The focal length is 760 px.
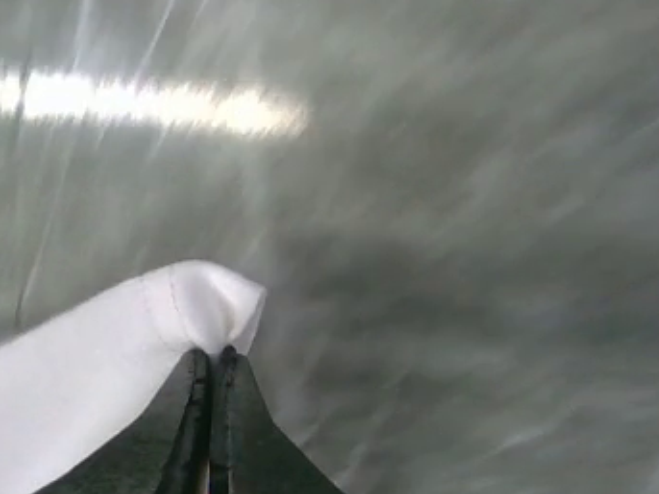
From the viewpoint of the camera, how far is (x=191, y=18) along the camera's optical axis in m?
0.201

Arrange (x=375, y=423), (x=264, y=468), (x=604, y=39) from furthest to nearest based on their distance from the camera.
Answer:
(x=375, y=423) > (x=604, y=39) > (x=264, y=468)

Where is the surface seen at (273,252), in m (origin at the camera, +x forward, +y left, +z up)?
(0.209, 0.016, -0.002)

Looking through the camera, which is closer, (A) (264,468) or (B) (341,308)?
(A) (264,468)

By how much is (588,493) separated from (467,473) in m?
0.032

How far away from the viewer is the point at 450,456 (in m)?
0.212

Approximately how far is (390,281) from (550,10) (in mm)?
77

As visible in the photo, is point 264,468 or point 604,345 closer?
point 264,468

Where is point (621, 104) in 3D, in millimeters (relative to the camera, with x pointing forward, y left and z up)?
(193, -70, 34)

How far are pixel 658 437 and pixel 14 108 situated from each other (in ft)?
0.647

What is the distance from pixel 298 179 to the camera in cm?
20.4

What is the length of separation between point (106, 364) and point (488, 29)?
13.9 centimetres

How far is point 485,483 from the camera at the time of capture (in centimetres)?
21.2

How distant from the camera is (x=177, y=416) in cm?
10.5

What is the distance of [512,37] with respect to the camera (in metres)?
0.193

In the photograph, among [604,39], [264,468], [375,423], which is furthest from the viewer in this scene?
[375,423]

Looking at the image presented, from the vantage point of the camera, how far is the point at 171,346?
21.1 cm

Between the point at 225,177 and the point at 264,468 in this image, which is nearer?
the point at 264,468

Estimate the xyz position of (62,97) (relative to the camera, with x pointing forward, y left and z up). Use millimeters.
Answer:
(208, 75, 42)

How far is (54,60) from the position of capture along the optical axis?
0.207 m

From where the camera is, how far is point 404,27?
7.68 inches

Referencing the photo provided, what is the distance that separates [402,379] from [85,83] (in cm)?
12.0
